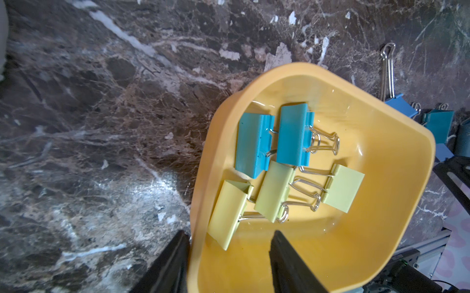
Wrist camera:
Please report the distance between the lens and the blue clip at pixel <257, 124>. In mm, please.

It's roughly 136 mm from the lens.

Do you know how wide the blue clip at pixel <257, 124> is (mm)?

That'd be about 31 mm.

